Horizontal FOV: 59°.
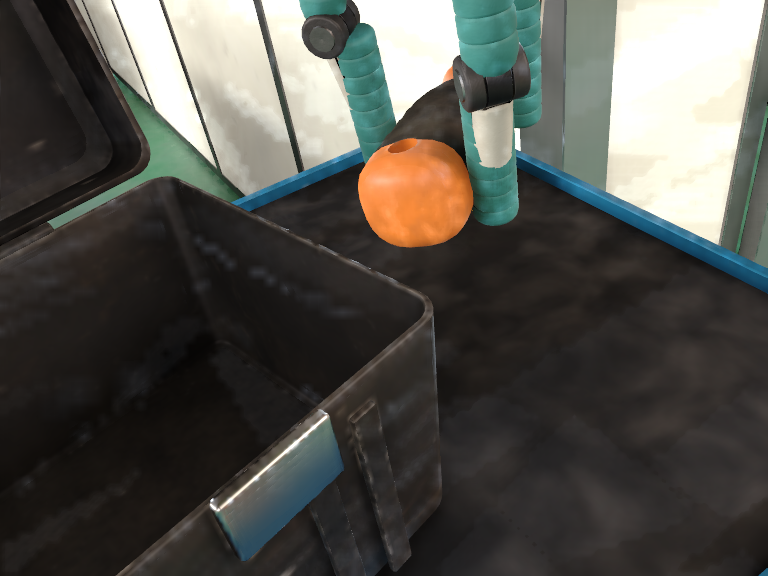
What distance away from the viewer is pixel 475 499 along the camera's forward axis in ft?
1.070

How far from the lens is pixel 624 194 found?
3.251ft

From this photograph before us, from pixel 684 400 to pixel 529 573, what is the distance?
0.424ft

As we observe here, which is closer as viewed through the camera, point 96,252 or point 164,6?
point 96,252

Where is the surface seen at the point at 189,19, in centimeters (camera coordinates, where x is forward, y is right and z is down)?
(210.4, -60.9, -84.1)

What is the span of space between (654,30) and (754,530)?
73.7cm

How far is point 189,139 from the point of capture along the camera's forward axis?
9.687 ft

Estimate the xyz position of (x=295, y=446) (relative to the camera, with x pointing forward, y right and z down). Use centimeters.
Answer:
(21.0, -2.8, 4.9)

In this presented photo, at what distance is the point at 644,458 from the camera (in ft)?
1.081

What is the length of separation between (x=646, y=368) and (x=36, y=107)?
0.373 m

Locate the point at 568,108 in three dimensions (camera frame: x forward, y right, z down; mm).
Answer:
(825, 226, -220)

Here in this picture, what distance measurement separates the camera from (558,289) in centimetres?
43.6

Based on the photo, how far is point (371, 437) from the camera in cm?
24.4

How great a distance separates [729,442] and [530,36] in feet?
0.757

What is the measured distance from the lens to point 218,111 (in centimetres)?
230.4

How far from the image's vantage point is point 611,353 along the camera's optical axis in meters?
0.386

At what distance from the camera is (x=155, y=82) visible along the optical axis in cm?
303.8

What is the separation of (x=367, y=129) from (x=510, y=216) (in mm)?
57

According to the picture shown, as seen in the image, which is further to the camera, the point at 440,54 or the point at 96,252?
the point at 440,54

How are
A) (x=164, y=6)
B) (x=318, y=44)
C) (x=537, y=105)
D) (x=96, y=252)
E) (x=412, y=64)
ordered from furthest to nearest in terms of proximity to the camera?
(x=164, y=6)
(x=412, y=64)
(x=96, y=252)
(x=537, y=105)
(x=318, y=44)

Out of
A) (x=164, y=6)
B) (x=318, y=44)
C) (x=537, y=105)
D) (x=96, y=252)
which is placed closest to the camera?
(x=318, y=44)

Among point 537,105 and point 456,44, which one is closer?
point 537,105

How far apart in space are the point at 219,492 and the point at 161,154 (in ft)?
9.988
